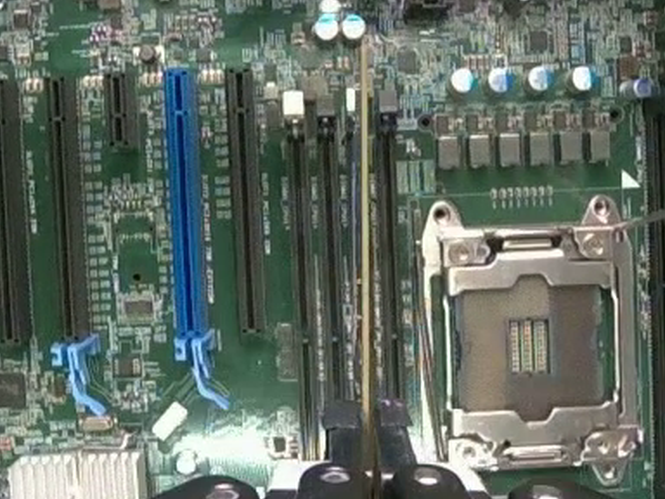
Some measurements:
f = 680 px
Between the point at [328, 274] and the point at [288, 414], how far is it? (in centimetres) Answer in JSON.

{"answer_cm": 5.2}

Where along the depth axis is the point at [328, 274], counting from the camera? (in centimetres) Answer in JSON.

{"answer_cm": 23.8}

What is the distance between the camera and the point at [279, 253]? (in centimetres) Answer in JSON.

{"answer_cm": 24.0}

Estimate depth: the point at [77, 175]. (in centimetres) Answer in JSON.

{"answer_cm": 23.3}

From the camera, how far is the point at [90, 453]? (in centimetres) Answer in JSON.

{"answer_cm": 24.1}

Roughly how far is the point at [90, 453] from the point at [279, 253] in the actual scene? (in centimetres) Answer in JSON.

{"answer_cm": 9.5}

Estimate the camera's range to the point at [139, 137]. (in centimetres) Answer in JSON.

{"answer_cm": 23.4}

